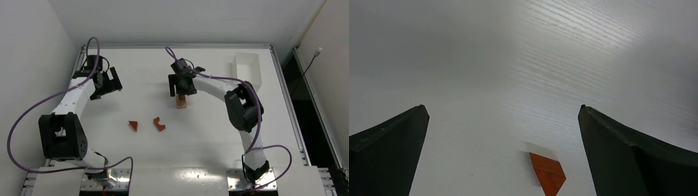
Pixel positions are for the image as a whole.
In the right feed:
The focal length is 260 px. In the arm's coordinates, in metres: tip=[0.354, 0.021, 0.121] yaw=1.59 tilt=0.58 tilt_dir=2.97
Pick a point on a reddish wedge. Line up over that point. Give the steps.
Reddish wedge: pixel (547, 175)
Going straight down, the gripper lands at: (492, 65)
Error right in the picture ≈ 0.056 m
Error up in the picture ≈ -0.123 m
Picture right, in the arm's axes = (cos(yaw), sin(yaw)) = (cos(1.59), sin(1.59)) = (-0.019, 1.000)
Picture up, in the arm's axes = (-sin(yaw), cos(yaw)) = (-1.000, -0.019)
Move = error right * picture right + error up * picture up = 0.056 * (-0.019, 1.000) + (-0.123) * (-1.000, -0.019) = (0.122, 0.058) m
New position = tip + move = (0.354, 0.021) + (0.122, 0.058) = (0.476, 0.079) m
Distance to move = sqrt(0.122^2 + 0.058^2) = 0.135 m
Lined up before moving (within 0.02 m)? 0.135 >= 0.02, so no
